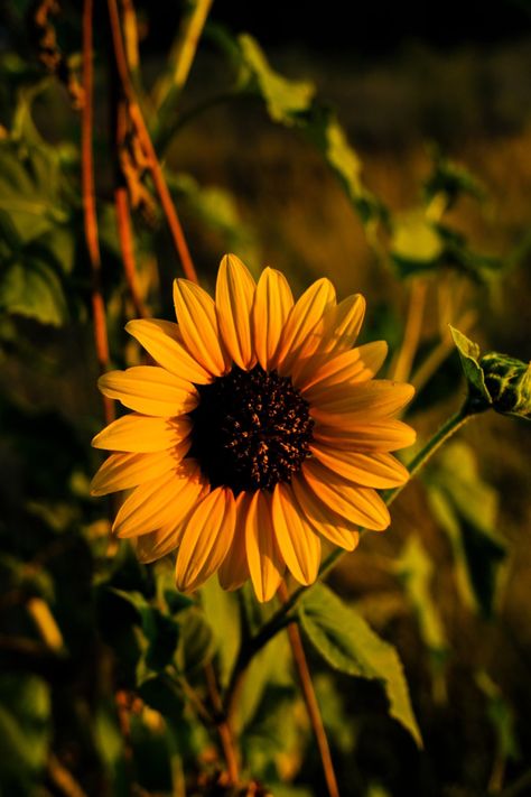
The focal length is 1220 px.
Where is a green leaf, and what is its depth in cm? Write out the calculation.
Location: (309, 122)
Edge pixels: (240, 37), (385, 219)
Span in the image = √((385 − 240)² + (219 − 37)²) = 233 px
Real span ≈ 7.7 cm
Depth = focal length × real span ÷ span in the image = 1220 × 7.7 ÷ 233 = 40.3 cm
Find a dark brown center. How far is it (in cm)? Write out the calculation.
Location: (250, 429)
Edge pixels: (215, 487), (279, 376)
Span in the image = √((279 − 215)² + (487 − 376)²) = 128 px
Real span ≈ 3.6 cm
Depth = focal length × real span ÷ span in the image = 1220 × 3.6 ÷ 128 = 34.3 cm
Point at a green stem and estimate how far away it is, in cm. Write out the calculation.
Location: (331, 562)
Edge pixels: (225, 705), (465, 402)
Span in the image = √((465 − 225)² + (705 − 402)²) = 387 px
Real span ≈ 10.2 cm
Depth = focal length × real span ÷ span in the image = 1220 × 10.2 ÷ 387 = 32.2 cm
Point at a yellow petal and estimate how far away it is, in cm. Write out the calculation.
Location: (235, 309)
Edge pixels: (230, 255), (241, 367)
Span in the image = √((241 − 230)² + (367 − 255)²) = 113 px
Real span ≈ 3.0 cm
Depth = focal length × real span ÷ span in the image = 1220 × 3.0 ÷ 113 = 32.4 cm
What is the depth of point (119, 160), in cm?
36.9
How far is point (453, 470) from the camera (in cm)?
53.8
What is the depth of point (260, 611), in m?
0.341
